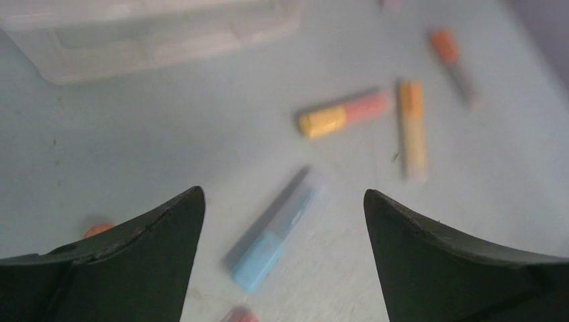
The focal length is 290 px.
the orange highlighter @ <321, 122> ahead of fingertips along the tool axis (cm) = 12
lateral gap from the jaws to the yellow highlighter @ <409, 87> (cm; use signs: + is right) = +14
the orange highlighter @ <321, 122> lateral position vs fingertips (cm; count right as positive) = +4
distance camera to the yellow highlighter @ <409, 87> (cm) = 33
camera depth of the blue highlighter @ <255, 264> (cm) = 22
the blue highlighter @ <255, 264> left-right relation to gripper = left
